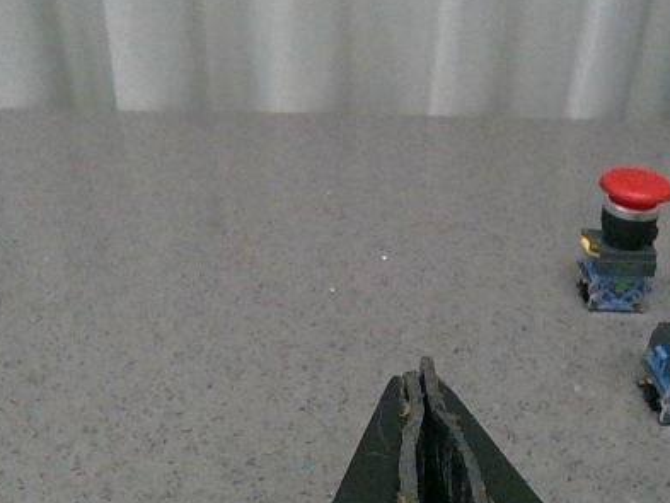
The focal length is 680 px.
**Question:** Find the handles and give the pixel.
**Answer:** No handles visible

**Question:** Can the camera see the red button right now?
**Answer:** Yep

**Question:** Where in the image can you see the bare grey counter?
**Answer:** (106, 391)

